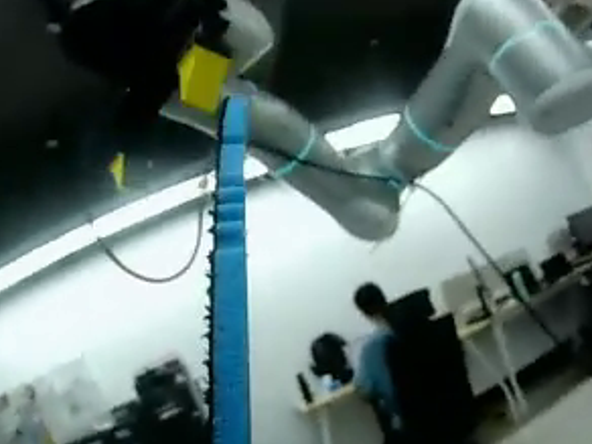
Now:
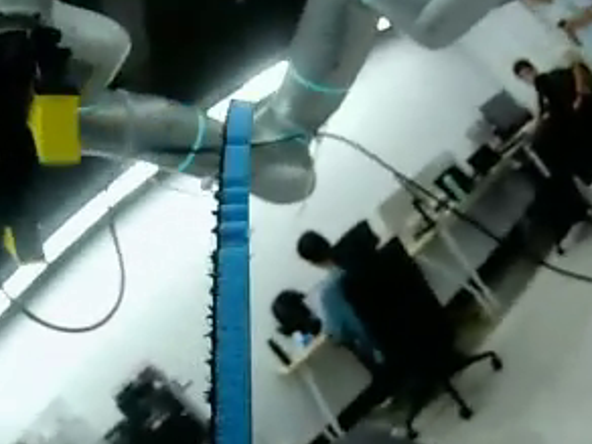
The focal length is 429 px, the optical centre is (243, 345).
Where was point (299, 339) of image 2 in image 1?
[327, 383]
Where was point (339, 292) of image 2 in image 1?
[381, 350]
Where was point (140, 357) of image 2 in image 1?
[171, 348]
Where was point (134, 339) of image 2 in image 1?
[172, 328]
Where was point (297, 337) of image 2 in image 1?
[326, 380]
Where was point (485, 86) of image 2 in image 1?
[578, 198]
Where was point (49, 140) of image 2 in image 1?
[195, 87]
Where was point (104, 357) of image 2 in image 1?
[139, 337]
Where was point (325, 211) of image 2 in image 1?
[392, 267]
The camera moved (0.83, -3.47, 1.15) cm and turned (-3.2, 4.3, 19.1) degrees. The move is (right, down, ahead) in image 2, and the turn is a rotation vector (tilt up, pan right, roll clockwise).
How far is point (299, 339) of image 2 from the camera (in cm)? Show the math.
In image 1: (327, 383)
Lens distortion: small
Corrected for the turn = (327, 383) rotated by (3.2, -4.3, -19.1) degrees = (298, 335)
Shift in y = 335 − 339 = -4 px, too small to triangulate
Depth by eye ≈ 297.0 cm
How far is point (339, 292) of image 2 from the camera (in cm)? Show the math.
In image 1: (381, 350)
Lens distortion: small
Corrected for the turn = (381, 350) rotated by (3.2, -4.3, -19.1) degrees = (338, 287)
Shift in y = 287 − 292 = -5 px, too small to triangulate
Depth by eye ≈ 206.9 cm
